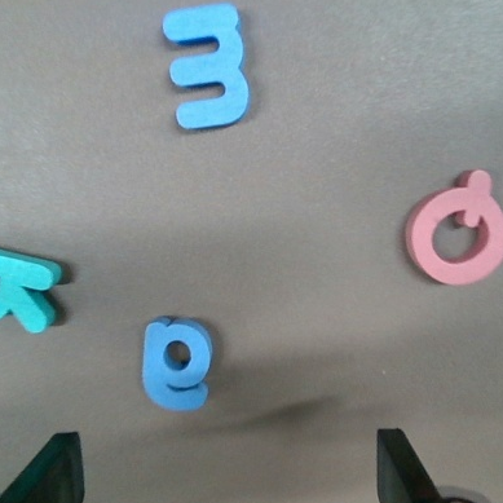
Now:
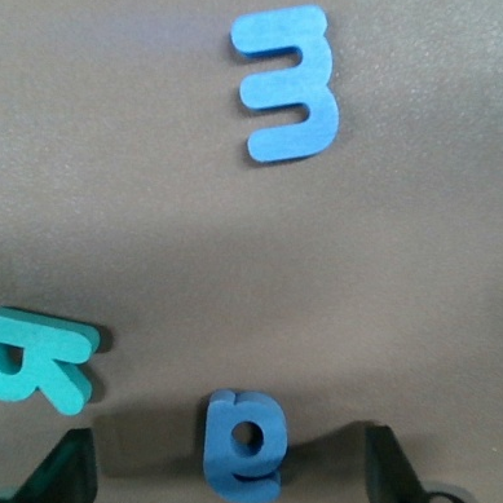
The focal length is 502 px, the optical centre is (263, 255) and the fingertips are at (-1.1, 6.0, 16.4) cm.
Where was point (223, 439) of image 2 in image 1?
[158, 354]
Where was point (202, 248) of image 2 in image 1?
[144, 199]
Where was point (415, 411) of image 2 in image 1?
[318, 339]
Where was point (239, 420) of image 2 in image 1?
[171, 340]
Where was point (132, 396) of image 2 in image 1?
[87, 319]
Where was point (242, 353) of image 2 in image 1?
[177, 286]
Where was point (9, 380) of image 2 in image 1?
out of view
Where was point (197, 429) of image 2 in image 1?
[139, 349]
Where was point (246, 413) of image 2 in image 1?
[176, 334]
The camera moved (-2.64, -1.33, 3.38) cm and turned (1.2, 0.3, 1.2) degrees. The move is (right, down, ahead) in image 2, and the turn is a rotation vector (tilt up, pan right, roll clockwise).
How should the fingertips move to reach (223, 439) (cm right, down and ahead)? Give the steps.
In image 1: (158, 354)
Lens distortion: small
Corrected for the turn = (158, 354) rotated by (-1.2, -0.3, -1.2) degrees = (157, 367)
Shift in y = 367 - 439 = -72 px
Pixels from centre = 367 - 255 = 112 px
Depth = (focal length · move down - pixels from centre · move ahead) / shift = (502 · (-1.33) - 112 · 3.38) / (-72) = (-667.66 - 378.56) / (-72) = -1046.22 / (-72) = 14.5 cm
Right of the camera = (x - centre x) · depth / focal length = (223 - 263) · 14.5 / 502 = -1.2 cm
Down from the camera = (y - centre y) · depth / focal length = (439 - 255) · 14.5 / 502 = 5.3 cm
From the fingertips = (right, down, depth) - fingertips = (-1.2, 5.3, 14.5) - (-1.1, 6.0, 16.4) = (-0.1, -0.7, -1.9) cm
Is that point where the fingertips would close? yes
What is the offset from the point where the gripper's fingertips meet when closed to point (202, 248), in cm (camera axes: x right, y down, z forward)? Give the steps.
In image 1: (144, 199)
Lens distortion: small
Corrected for the turn = (144, 199) rotated by (-1.2, -0.3, -1.2) degrees = (140, 212)
Shift in x = 140 - 202 = -62 px
Pixels from centre = 140 - 263 = -123 px
Depth = (focal length · move right - pixels from centre · move ahead) / shift = (502 · (-2.64) - (-123) · 3.38) / (-62) = (-1325.28 - (-415.74)) / (-62) = -909.54 / (-62) = 14.7 cm
Right of the camera = (x - centre x) · depth / focal length = (202 - 263) · 14.7 / 502 = -1.8 cm
Down from the camera = (y - centre y) · depth / focal length = (248 - 255) · 14.7 / 502 = -0.2 cm
From the fingertips = (right, down, depth) - fingertips = (-1.8, -0.2, 14.7) - (-1.1, 6.0, 16.4) = (-0.7, -6.2, -1.7) cm
Is that point where the fingertips would close? no
